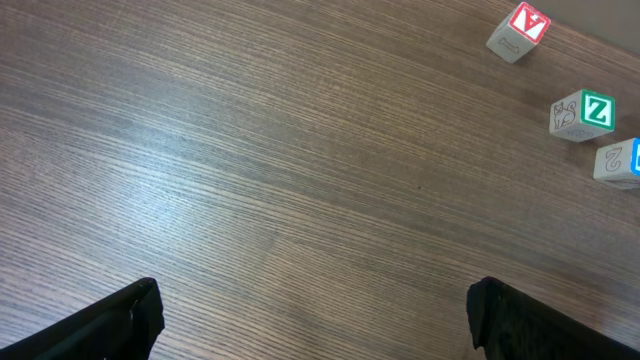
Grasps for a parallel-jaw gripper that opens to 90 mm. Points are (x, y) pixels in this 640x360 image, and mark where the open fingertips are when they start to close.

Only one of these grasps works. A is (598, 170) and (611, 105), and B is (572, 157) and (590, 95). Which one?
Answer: B

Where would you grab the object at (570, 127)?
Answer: [[558, 154], [582, 87]]

